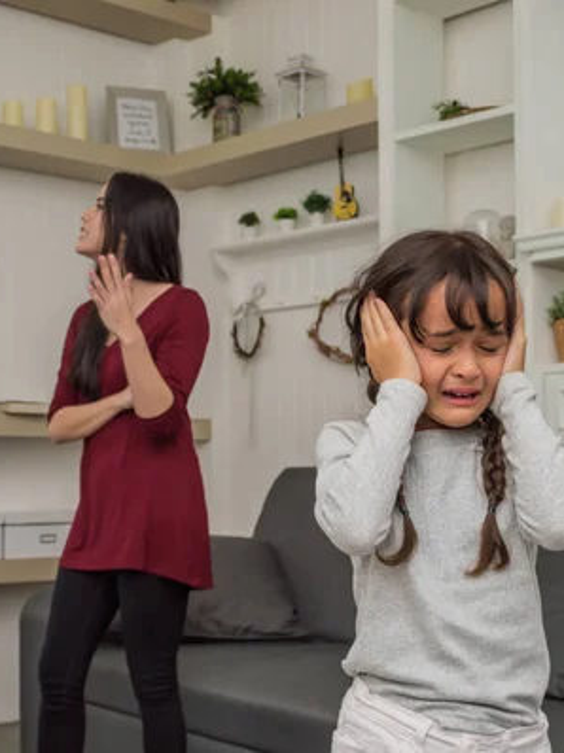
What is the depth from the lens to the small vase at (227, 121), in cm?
398.2
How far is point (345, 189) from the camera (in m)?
3.72
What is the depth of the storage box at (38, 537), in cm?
366.8
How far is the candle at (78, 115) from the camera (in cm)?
398.8
